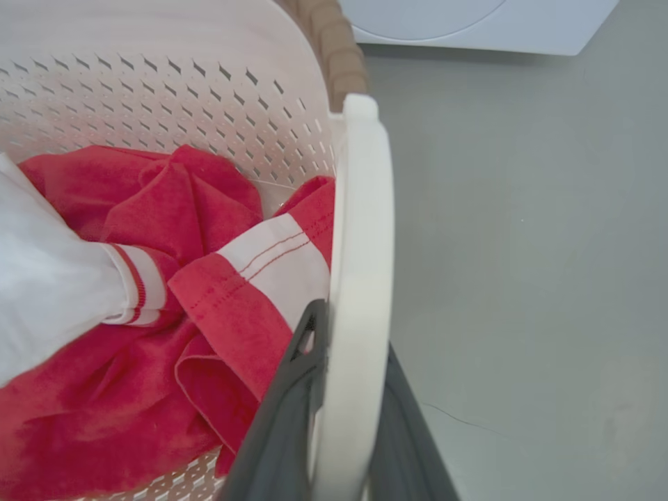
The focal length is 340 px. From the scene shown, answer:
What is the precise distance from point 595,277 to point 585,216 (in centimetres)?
3.9

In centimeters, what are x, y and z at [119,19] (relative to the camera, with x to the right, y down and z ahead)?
(-7.7, -8.3, 11.9)

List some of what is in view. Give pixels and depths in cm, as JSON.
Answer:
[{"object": "white appliance", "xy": [479, 21], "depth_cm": 19.2}]

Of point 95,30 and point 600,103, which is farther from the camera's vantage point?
point 600,103

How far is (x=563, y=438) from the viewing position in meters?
0.197

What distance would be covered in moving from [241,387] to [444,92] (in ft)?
0.721

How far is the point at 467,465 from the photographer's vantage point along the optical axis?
204 mm

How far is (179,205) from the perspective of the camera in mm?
161

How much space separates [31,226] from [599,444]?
12.17 inches

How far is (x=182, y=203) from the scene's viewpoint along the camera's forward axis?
16.3 cm

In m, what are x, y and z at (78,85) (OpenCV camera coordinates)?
(-0.116, -0.075, 0.152)

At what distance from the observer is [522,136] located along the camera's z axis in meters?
0.224

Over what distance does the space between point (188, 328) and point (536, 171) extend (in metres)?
0.222

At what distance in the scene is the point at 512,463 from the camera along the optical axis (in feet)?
0.658

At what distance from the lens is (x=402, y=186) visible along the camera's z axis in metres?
0.225

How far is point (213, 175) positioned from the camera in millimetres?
187

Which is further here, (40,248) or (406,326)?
(406,326)

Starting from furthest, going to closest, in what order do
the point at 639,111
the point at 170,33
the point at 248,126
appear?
the point at 639,111
the point at 248,126
the point at 170,33
